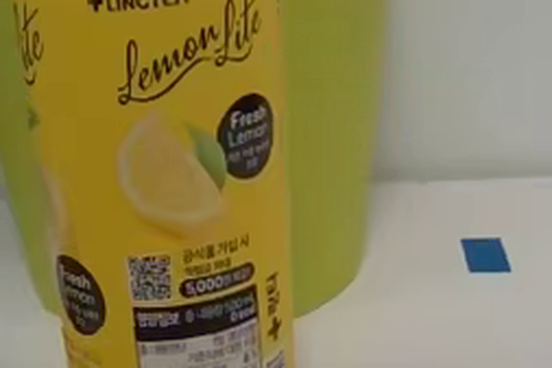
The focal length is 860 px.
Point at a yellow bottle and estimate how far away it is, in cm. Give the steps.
Location: (147, 27)
Endpoints: (22, 67), (279, 43)
Size in pixels = sqrt((279 - 22)^2 + (67 - 43)^2) = 258 px
Actual size ≈ 5.8 cm
Depth = focal length * actual size / size in pixels = 860 * 5.8 / 258 = 19.3 cm
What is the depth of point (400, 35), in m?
0.466
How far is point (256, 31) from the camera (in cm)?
18.7
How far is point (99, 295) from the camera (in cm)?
20.6
